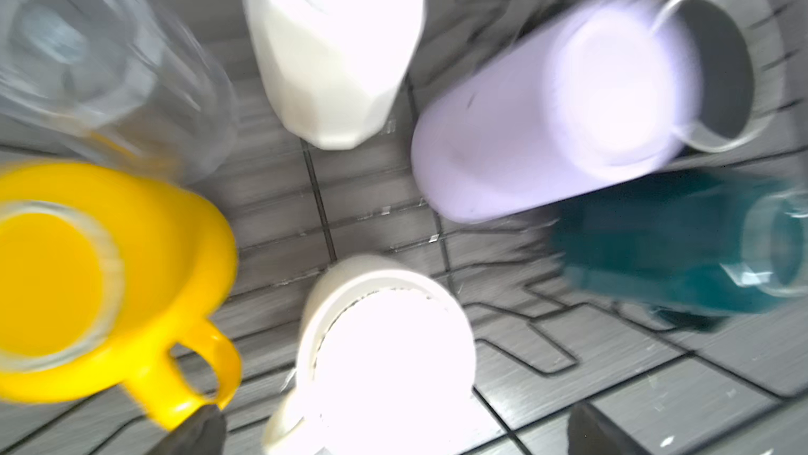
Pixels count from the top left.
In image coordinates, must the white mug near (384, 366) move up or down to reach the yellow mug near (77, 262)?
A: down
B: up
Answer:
B
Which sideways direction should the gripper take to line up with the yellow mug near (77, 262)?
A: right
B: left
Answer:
B
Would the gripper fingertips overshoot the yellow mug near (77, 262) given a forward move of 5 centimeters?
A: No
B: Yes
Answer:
B
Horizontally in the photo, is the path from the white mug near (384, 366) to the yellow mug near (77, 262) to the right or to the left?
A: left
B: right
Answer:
A
